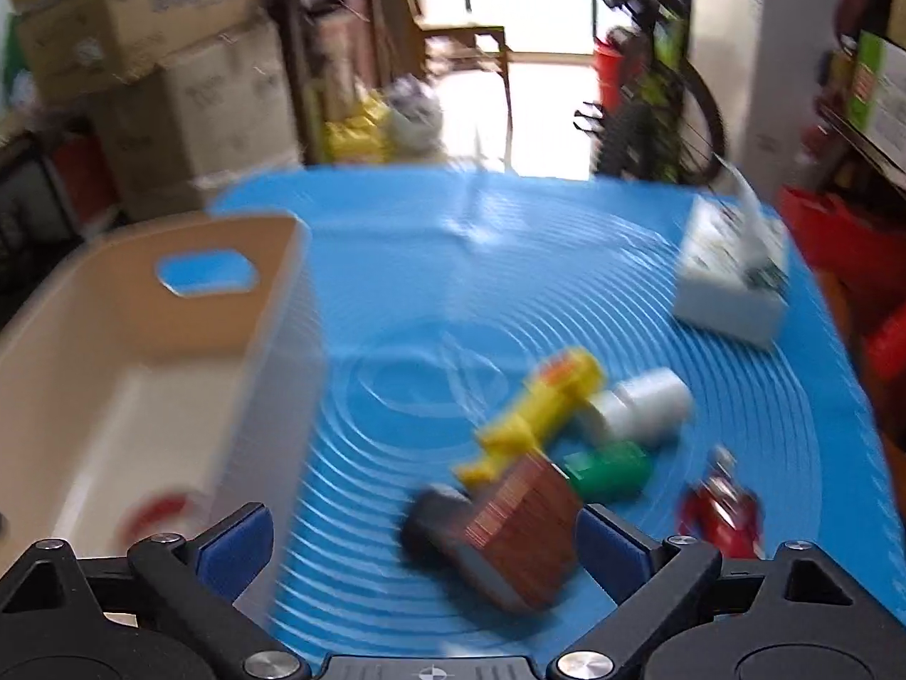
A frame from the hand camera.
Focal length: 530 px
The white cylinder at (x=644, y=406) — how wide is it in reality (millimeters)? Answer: Roughly 43 mm.
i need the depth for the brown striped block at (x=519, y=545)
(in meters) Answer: The depth is 0.230 m.
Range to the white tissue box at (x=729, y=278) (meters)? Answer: 0.342 m, roughly.
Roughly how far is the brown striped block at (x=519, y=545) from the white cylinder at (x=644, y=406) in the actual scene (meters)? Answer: approx 0.122 m
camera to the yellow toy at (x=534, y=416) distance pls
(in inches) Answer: Maybe 11.8 in.
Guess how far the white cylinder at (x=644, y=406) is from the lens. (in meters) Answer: Estimated at 0.295 m.
